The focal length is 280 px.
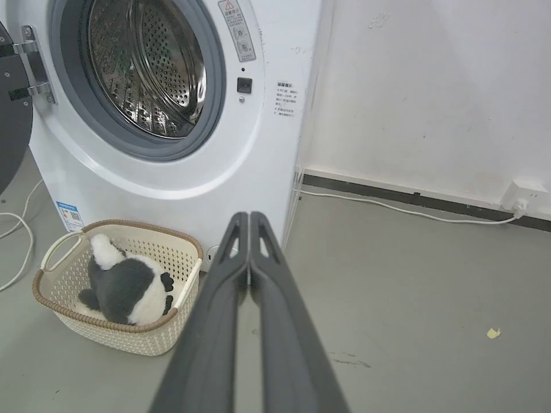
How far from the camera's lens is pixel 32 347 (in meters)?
0.51

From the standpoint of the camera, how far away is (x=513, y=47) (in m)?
0.74

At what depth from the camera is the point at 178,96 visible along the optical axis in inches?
31.57

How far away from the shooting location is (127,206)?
608 mm

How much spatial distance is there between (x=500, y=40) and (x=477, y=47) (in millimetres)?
50

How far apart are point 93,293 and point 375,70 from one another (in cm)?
93.6

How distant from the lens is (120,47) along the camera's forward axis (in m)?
0.58

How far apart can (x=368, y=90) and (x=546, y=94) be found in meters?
0.45

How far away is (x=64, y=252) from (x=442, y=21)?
1.05 metres

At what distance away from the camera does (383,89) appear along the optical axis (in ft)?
2.81

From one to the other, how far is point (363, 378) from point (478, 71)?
2.679 ft

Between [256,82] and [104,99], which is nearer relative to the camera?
[256,82]

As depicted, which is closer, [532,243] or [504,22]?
[504,22]

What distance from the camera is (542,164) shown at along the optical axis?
35.14 inches

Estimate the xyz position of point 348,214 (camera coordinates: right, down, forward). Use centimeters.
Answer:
(24.2, 2.7, 98.2)

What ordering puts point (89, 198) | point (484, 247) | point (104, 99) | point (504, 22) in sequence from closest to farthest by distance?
point (104, 99), point (89, 198), point (504, 22), point (484, 247)

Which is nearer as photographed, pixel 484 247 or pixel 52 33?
pixel 52 33

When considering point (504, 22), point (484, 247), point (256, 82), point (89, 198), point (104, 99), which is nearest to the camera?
point (256, 82)

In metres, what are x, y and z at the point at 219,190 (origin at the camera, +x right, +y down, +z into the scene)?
(-0.106, -0.031, 0.521)

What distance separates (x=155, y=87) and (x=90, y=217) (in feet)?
1.26

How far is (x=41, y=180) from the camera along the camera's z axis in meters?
0.96

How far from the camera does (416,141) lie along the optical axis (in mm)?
924

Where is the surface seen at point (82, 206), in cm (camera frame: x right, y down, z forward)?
(-47.9, -0.1, 64.5)
